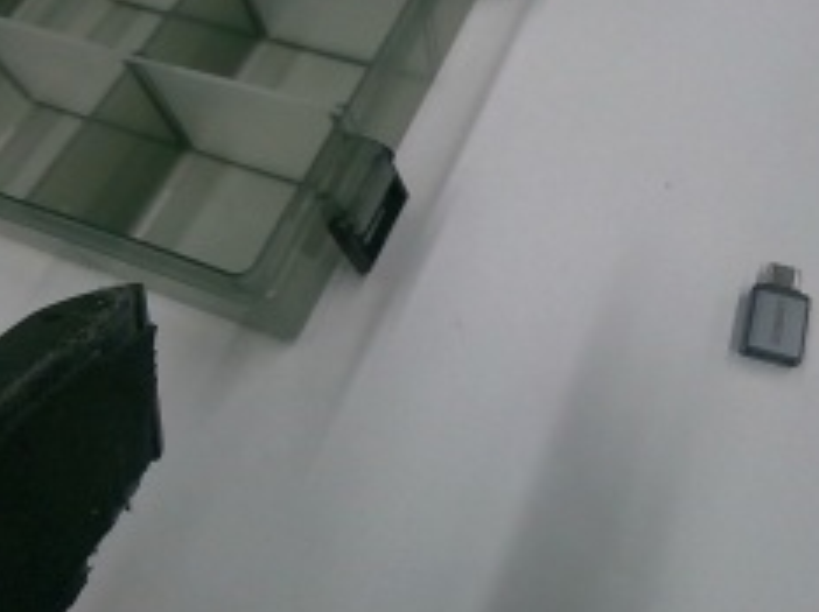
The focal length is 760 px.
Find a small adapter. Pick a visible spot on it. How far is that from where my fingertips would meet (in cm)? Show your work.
Where the fingertips would meet: pixel (523, 313), depth: about 11.4 cm
Small adapter: pixel (775, 330), depth: about 19.0 cm
Forward = object depth - fingertip depth = 19.0 - 11.4 = 7.6 cm
Right of the fingertips: about 7.0 cm
Down from the fingertips: about 1.0 cm
Straight-line distance = sqrt(forward^2 + right^2 + down^2) = sqrt(7.6^2 + 7.0^2 + 1.0^2) = 10.4 cm
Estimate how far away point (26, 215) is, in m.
0.186
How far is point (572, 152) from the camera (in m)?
0.227
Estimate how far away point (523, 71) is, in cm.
24.2
